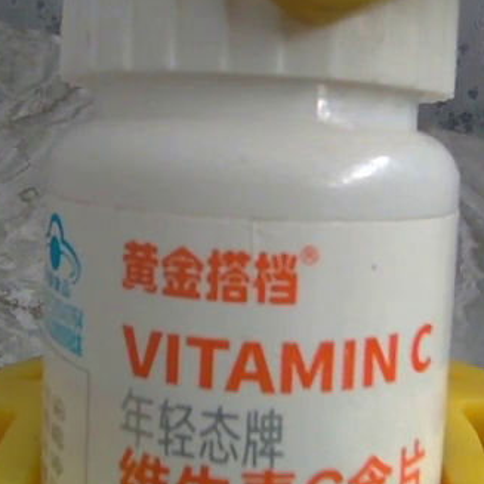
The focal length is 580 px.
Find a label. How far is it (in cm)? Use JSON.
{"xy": [242, 367], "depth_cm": 5.2}
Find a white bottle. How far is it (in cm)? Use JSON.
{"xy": [255, 200], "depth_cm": 5.2}
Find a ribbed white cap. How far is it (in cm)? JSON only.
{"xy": [156, 0], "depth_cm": 5.4}
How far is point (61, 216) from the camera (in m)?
0.06
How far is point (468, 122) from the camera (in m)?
0.66
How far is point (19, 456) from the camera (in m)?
0.06
